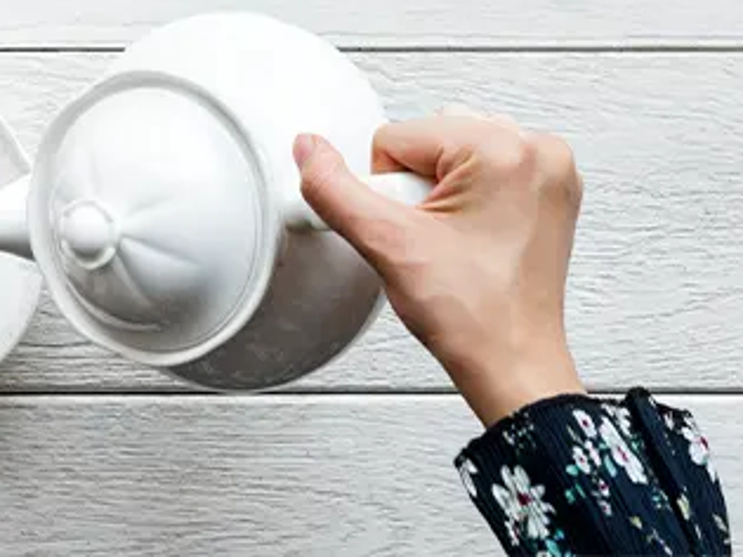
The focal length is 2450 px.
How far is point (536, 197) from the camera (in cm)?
87.1
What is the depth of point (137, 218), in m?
0.833
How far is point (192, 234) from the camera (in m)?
0.833
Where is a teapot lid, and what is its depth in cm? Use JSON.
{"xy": [152, 218], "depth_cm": 83.2}
